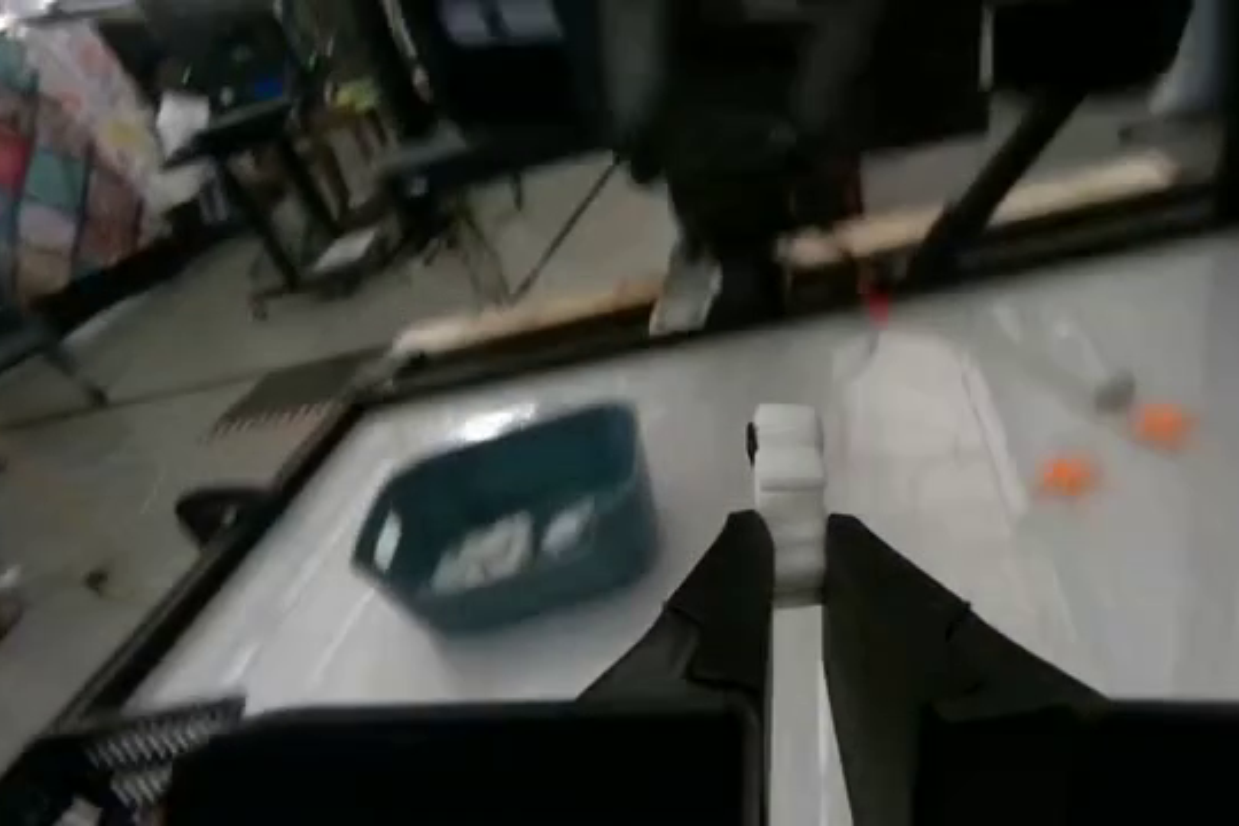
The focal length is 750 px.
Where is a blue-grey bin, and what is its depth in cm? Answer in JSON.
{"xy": [572, 457], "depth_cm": 44.3}
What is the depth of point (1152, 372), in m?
0.409
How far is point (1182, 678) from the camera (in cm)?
26.5
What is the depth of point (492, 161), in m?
0.876
